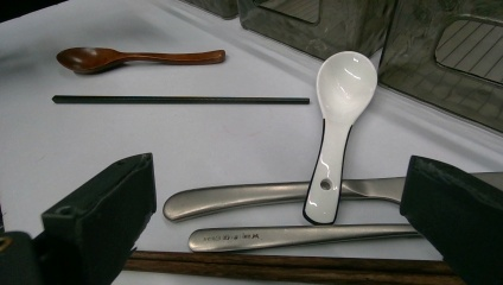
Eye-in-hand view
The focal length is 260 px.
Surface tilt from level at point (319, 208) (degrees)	24
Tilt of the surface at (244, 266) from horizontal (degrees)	5
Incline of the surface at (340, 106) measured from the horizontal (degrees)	5
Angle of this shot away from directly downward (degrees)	42
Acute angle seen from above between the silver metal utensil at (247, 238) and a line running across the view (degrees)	1
